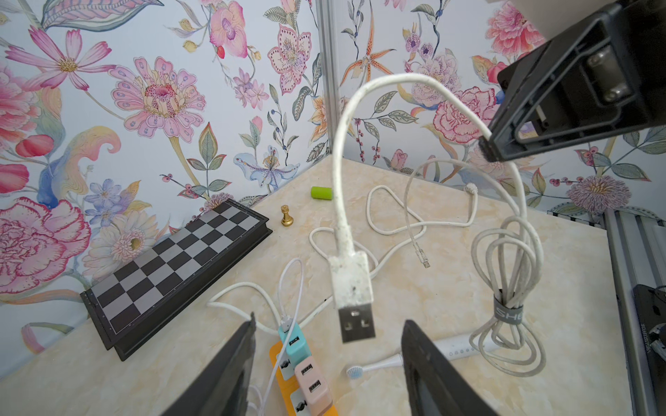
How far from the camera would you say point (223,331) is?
I'd say 0.38 metres.
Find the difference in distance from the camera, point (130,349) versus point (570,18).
Estimated 0.22 metres.
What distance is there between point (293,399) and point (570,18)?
0.40 metres or so.
